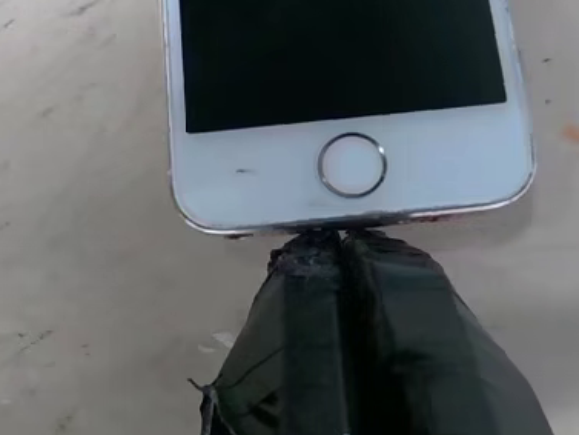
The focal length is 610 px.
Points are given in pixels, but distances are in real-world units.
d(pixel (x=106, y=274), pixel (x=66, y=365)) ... 1.7 cm
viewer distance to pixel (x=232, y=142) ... 9.4 cm
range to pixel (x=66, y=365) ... 10.4 cm
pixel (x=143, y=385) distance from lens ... 10.3 cm
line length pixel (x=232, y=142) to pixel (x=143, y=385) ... 4.4 cm
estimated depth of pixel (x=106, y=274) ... 10.5 cm
